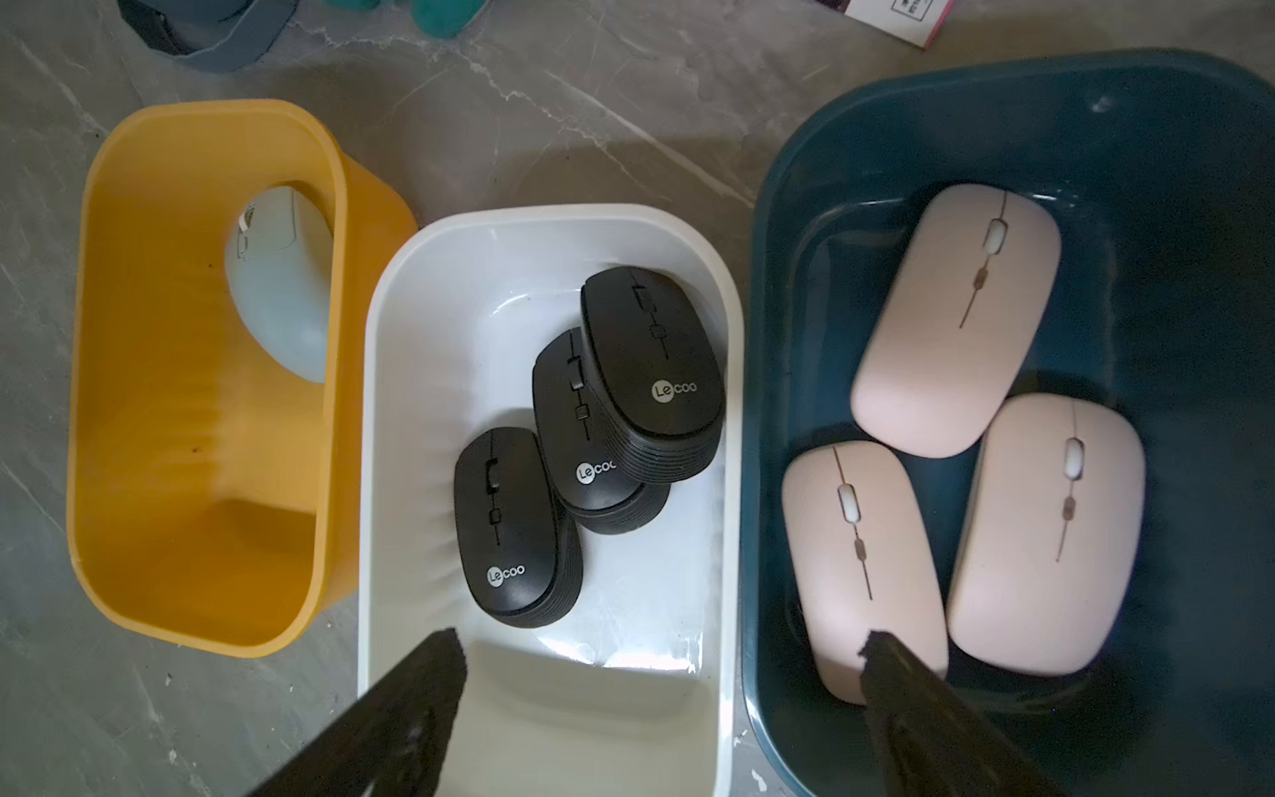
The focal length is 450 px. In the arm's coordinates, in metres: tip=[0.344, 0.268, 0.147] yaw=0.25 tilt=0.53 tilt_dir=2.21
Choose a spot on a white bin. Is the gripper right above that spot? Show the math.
White bin: pixel (599, 699)
Going straight down, the gripper lands at: (705, 513)
Gap right in the picture ≈ -0.056 m
Gap up in the picture ≈ -0.097 m
Picture right, in the arm's axes = (cos(yaw), sin(yaw)) = (cos(0.25), sin(0.25)) = (0.969, 0.247)
Picture up, in the arm's axes = (-sin(yaw), cos(yaw)) = (-0.247, 0.969)
Move = gap right · picture right + gap up · picture up = -0.056 · (0.969, 0.247) + (-0.097) · (-0.247, 0.969) = (-0.030, -0.108) m
Target = tip + move = (0.344, 0.268) + (-0.030, -0.108) = (0.314, 0.160) m
Distance to move = √((-0.030)² + (-0.108)²) = 0.112 m
Lined up (within 0.02 m)? 0.112 ≥ 0.02, so no
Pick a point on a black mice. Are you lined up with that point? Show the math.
Black mice: pixel (515, 529)
Going straight down, the gripper lands at: (705, 513)
Gap right in the picture ≈ -0.089 m
Gap up in the picture ≈ -0.006 m
Picture right, in the arm's axes = (cos(yaw), sin(yaw)) = (cos(0.25), sin(0.25)) = (0.969, 0.247)
Picture up, in the arm's axes = (-sin(yaw), cos(yaw)) = (-0.247, 0.969)
Move = gap right · picture right + gap up · picture up = -0.089 · (0.969, 0.247) + (-0.006) · (-0.247, 0.969) = (-0.085, -0.028) m
Target = tip + move = (0.344, 0.268) + (-0.085, -0.028) = (0.259, 0.240) m
Distance to move = √((-0.085)² + (-0.028)²) = 0.089 m
Lined up (within 0.02 m)? 0.089 ≥ 0.02, so no
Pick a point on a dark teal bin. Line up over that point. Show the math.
Dark teal bin: pixel (1135, 139)
Going straight down, the gripper lands at: (705, 513)
Gap right in the picture ≈ 0.154 m
Gap up in the picture ≈ 0.140 m
Picture right, in the arm's axes = (cos(yaw), sin(yaw)) = (cos(0.25), sin(0.25)) = (0.969, 0.247)
Picture up, in the arm's axes = (-sin(yaw), cos(yaw)) = (-0.247, 0.969)
Move = gap right · picture right + gap up · picture up = 0.154 · (0.969, 0.247) + 0.140 · (-0.247, 0.969) = (0.115, 0.174) m
Target = tip + move = (0.344, 0.268) + (0.115, 0.174) = (0.459, 0.442) m
Distance to move = √(0.115² + 0.174²) = 0.209 m
Lined up already (within 0.02 m)? 0.209 ≥ 0.02, so no
